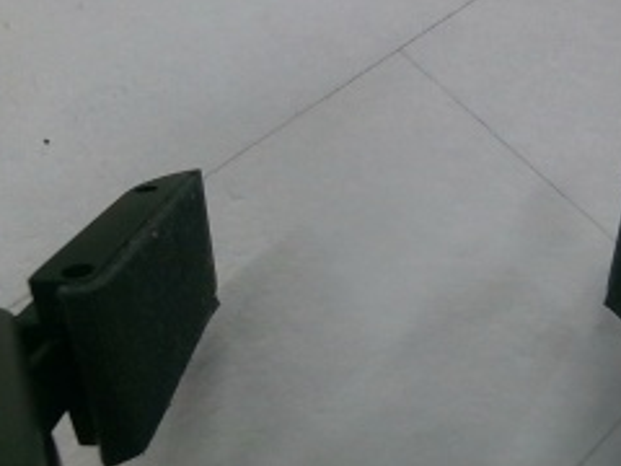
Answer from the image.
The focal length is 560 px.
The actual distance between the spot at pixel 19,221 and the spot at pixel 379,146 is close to 77 mm.
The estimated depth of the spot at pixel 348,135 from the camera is 128 mm.
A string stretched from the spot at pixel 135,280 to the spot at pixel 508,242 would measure 74 mm.
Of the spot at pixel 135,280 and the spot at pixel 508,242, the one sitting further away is the spot at pixel 508,242.
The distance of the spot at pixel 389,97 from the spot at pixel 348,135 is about 15 mm.
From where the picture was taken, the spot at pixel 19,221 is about 123 mm away.
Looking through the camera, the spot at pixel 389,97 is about 132 mm away.
